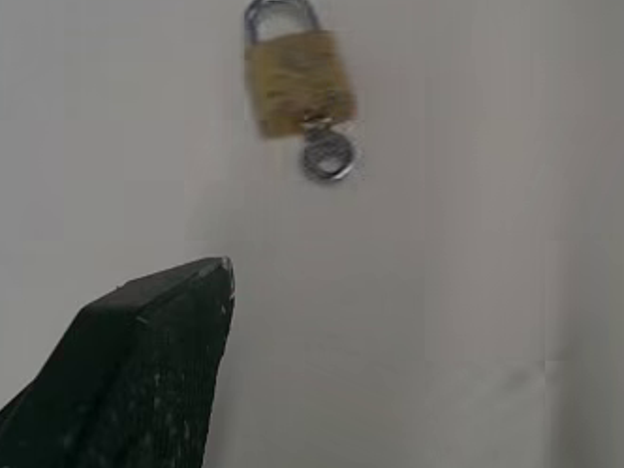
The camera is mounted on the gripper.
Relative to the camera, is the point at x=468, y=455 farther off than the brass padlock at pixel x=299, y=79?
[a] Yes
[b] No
b
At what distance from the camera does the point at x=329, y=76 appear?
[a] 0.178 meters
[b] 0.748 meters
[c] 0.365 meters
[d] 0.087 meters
a
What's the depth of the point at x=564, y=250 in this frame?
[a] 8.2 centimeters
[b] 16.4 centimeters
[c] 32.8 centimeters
b
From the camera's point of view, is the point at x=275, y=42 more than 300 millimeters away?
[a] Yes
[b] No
b
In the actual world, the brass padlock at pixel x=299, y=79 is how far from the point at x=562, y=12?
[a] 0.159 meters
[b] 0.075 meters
b
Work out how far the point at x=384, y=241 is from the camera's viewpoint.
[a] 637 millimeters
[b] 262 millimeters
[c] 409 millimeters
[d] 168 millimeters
d
